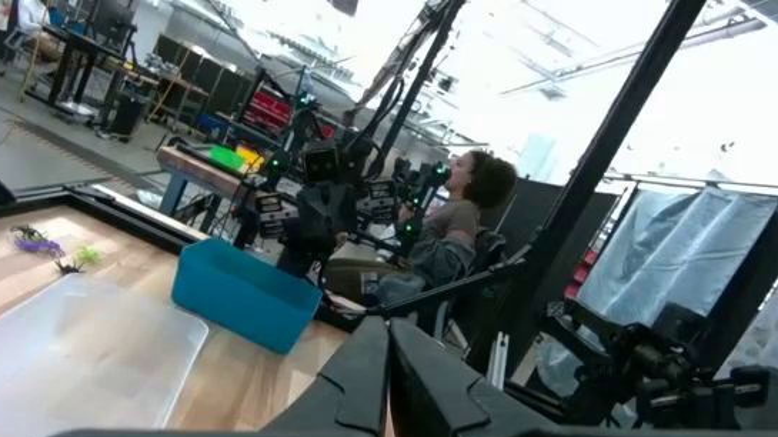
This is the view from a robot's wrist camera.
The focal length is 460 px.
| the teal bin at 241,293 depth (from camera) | 57.0cm |
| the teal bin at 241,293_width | 17.5cm |
